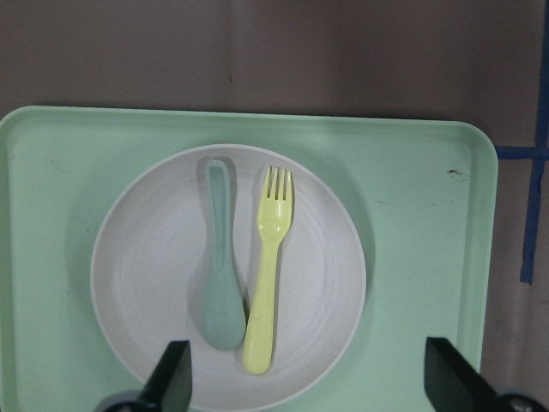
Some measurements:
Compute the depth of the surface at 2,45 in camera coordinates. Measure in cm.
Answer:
29.5 cm.
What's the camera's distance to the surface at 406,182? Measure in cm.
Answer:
31.0 cm.
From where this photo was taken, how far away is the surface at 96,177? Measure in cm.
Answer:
30.5 cm.
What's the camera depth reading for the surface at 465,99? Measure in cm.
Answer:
30.7 cm.
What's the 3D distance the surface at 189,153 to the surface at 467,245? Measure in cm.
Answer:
22.6 cm.
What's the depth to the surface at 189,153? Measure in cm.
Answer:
28.1 cm.
